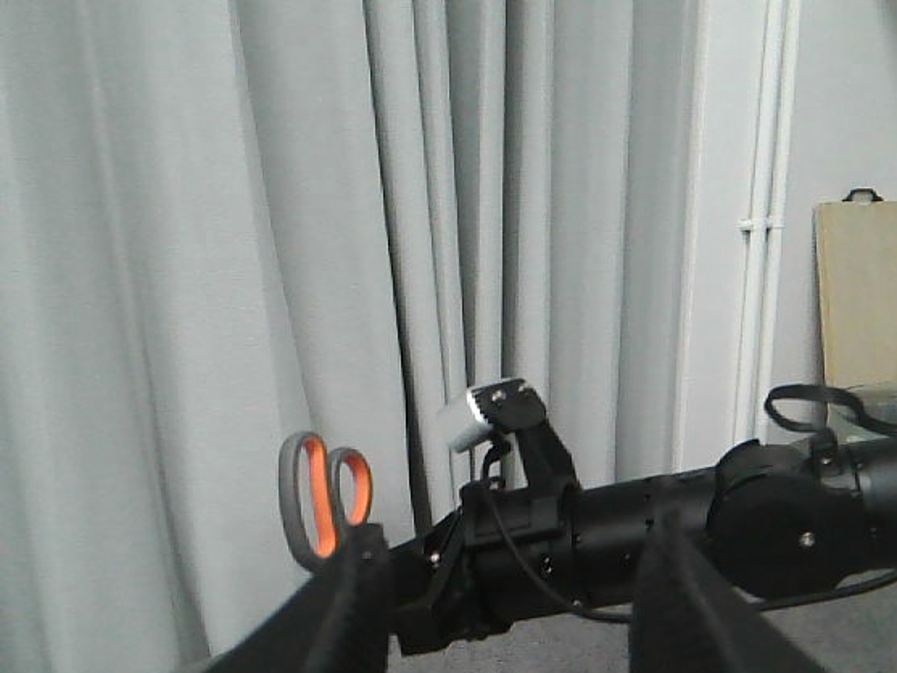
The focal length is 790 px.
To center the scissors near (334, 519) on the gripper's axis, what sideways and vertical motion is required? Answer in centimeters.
left 8.1 and down 12.9
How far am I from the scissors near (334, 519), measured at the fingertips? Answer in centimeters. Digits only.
27.0
